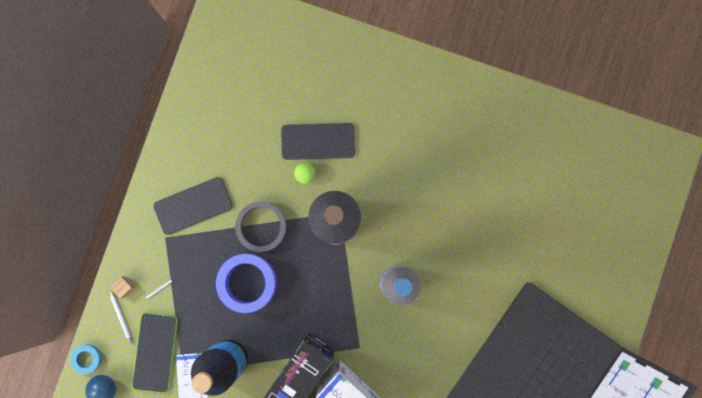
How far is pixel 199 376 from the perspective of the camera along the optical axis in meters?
1.331

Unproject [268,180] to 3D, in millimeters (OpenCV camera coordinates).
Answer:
(-160, -36, 1653)

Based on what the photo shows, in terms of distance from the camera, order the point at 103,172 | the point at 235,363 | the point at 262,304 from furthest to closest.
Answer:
the point at 103,172, the point at 262,304, the point at 235,363

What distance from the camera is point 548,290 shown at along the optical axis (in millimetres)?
1640

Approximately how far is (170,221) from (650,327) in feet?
4.796

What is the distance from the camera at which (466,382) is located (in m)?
1.617

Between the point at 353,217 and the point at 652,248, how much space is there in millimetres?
634

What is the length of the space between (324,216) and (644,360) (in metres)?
0.667

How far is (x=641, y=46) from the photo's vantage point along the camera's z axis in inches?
97.09

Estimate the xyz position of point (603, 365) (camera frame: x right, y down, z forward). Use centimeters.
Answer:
(48.1, 31.6, 162.0)

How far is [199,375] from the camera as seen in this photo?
4.369 ft

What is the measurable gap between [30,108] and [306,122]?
22.53 inches

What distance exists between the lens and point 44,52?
5.609 feet

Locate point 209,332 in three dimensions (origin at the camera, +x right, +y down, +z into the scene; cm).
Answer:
(-27.3, 25.5, 163.4)

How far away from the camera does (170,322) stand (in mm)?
1627

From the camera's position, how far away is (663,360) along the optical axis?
2.410 m

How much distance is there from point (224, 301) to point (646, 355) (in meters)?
1.374

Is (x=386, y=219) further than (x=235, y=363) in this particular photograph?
Yes

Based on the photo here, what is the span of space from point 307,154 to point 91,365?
0.572 m

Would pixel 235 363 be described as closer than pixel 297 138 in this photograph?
Yes

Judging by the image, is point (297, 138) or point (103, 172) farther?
point (103, 172)

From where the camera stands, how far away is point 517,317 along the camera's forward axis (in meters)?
1.625

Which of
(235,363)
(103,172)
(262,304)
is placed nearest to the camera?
(235,363)
